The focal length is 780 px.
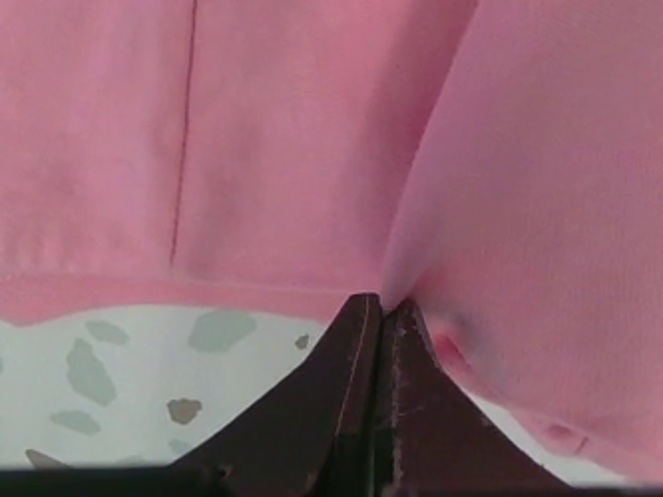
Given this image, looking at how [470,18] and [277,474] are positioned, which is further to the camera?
[470,18]

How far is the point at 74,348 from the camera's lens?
22.3 centimetres

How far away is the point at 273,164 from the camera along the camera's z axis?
0.597ft

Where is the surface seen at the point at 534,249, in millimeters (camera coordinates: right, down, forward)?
(44, 0, 164)

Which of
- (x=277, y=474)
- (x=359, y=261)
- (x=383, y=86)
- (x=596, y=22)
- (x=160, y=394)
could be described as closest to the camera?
(x=277, y=474)

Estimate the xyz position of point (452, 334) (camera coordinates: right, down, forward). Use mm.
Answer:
(27, 19, 170)

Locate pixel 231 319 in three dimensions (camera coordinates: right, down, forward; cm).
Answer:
(-2.5, 1.8, 20.8)

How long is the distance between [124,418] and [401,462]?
0.173 m

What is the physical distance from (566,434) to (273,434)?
0.413 feet

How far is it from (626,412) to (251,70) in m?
0.117

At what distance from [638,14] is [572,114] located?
0.023 metres

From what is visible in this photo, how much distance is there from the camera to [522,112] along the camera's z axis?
0.151 metres

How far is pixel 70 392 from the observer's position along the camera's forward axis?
231mm

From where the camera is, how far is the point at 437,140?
0.152 metres

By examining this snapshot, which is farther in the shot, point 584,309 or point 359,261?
point 359,261

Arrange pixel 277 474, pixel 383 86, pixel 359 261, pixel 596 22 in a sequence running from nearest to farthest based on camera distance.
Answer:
pixel 277 474 → pixel 596 22 → pixel 383 86 → pixel 359 261

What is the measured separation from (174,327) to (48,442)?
2.46 inches

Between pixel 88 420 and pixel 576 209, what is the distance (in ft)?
0.502

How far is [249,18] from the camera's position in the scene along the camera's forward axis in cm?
16.5

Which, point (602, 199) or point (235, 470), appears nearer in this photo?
point (235, 470)

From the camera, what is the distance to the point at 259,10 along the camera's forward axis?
6.45 inches

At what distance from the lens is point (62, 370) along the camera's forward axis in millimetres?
228

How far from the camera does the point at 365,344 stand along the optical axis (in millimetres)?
115
